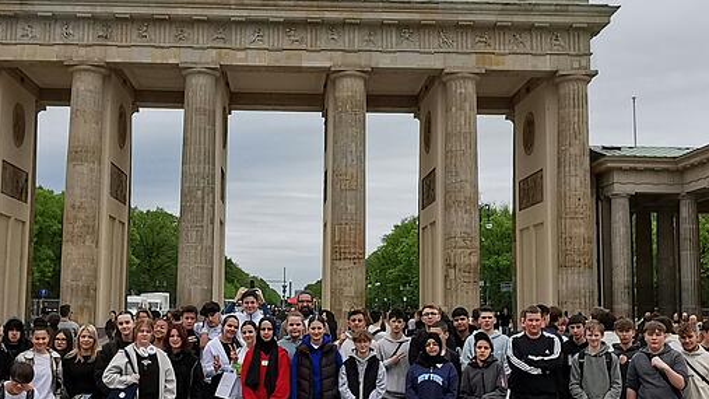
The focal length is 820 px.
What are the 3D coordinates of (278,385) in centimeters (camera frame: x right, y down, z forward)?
(-86, 212, 925)

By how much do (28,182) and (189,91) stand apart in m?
11.1

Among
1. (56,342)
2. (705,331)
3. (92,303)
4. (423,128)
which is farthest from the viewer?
(423,128)

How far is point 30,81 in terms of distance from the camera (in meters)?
38.4

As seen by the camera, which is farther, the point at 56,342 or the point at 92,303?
the point at 92,303

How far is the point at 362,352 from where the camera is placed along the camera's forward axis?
9.50 metres

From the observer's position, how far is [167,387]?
8.93m

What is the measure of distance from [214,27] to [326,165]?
8.59 m

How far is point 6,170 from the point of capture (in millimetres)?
35511

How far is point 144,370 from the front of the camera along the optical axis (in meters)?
8.77

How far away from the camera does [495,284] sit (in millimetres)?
74280

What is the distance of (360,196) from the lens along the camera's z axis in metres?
33.9

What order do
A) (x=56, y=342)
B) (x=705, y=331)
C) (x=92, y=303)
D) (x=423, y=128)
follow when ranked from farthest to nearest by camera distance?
(x=423, y=128)
(x=92, y=303)
(x=705, y=331)
(x=56, y=342)

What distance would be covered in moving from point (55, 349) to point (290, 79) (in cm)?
2950

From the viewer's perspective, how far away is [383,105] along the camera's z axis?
4246 centimetres

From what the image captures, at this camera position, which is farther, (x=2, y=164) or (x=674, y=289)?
(x=674, y=289)

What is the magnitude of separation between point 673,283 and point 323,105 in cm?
2102

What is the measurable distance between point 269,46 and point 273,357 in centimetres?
2644

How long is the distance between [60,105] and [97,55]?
325 inches

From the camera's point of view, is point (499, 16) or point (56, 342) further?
point (499, 16)

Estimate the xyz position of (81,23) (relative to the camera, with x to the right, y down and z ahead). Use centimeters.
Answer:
(-1132, -731, 3374)

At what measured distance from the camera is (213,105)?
1345 inches

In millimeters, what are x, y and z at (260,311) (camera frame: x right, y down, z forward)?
(-1391, 1660, 12045)
